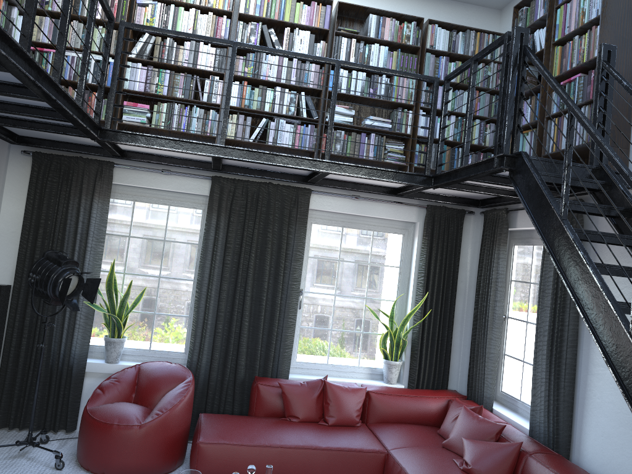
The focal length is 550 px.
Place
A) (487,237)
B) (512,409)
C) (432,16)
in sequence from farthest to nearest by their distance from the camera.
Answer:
(432,16) > (487,237) > (512,409)

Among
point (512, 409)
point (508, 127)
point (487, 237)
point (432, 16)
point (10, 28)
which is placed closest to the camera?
point (508, 127)

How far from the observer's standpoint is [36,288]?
13.5 feet

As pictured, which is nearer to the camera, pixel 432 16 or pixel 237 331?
pixel 237 331

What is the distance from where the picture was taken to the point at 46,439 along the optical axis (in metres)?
4.42

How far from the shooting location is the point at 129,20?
4.89 m

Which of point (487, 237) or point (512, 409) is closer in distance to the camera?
point (512, 409)

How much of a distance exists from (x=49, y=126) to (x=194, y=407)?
2.65 meters

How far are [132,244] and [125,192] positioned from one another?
0.48m

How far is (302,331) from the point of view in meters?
5.34

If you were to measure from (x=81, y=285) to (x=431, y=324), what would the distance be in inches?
124

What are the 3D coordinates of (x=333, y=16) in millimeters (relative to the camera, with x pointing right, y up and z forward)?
(169, 1906, 5261)

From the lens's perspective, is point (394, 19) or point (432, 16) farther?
point (432, 16)

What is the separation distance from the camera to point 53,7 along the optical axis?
185 inches

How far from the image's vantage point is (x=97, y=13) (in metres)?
4.75

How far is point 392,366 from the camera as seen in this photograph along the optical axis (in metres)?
5.26

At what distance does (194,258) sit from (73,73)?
1.93 meters

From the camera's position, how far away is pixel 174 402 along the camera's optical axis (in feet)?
13.7

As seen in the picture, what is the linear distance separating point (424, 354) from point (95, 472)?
301 cm

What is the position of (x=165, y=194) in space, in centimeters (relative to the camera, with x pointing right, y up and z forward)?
(-142, 19, 516)

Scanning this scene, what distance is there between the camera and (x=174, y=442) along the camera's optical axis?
4132mm

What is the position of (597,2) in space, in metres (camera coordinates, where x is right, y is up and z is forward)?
(1.92, 1.45, 3.73)

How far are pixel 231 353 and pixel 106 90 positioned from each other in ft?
8.49
